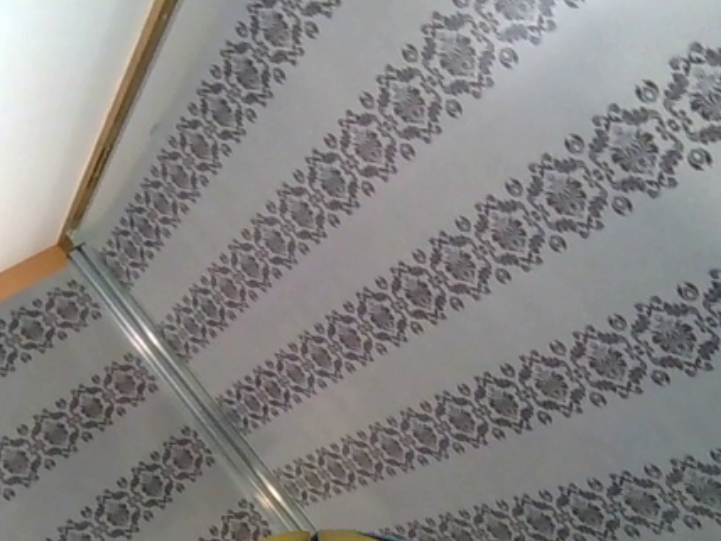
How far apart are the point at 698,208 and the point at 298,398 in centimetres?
51.7

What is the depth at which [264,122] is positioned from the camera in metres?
0.662

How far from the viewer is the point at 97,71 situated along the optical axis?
9.048 feet

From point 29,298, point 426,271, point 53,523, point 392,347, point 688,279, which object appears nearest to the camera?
point 688,279

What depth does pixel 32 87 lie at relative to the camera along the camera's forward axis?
98.21 inches

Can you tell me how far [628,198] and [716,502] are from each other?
27.3cm

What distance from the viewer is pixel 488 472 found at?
27.57 inches

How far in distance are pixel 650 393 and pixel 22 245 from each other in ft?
12.435

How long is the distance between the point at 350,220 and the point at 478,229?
0.444 ft

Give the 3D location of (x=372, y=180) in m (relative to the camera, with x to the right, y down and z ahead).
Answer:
(0.010, -0.082, 0.618)

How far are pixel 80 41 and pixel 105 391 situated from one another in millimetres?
2034

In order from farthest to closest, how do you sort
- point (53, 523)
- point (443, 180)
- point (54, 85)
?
point (54, 85) > point (53, 523) > point (443, 180)

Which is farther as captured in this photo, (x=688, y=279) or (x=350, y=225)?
(x=350, y=225)

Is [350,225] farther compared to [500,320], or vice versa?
[350,225]

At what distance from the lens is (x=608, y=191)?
0.501 meters

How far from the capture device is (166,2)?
262.4 cm

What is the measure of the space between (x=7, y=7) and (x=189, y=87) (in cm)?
175.2

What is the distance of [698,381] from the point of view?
0.525 m

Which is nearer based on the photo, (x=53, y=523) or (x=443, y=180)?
(x=443, y=180)

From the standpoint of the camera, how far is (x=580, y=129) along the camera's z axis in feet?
1.615

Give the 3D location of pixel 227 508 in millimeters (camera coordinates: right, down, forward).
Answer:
(-191, 340, 919)

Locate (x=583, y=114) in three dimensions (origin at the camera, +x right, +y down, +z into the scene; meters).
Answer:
(0.155, -0.109, 0.487)

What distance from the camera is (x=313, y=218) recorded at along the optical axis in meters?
0.681
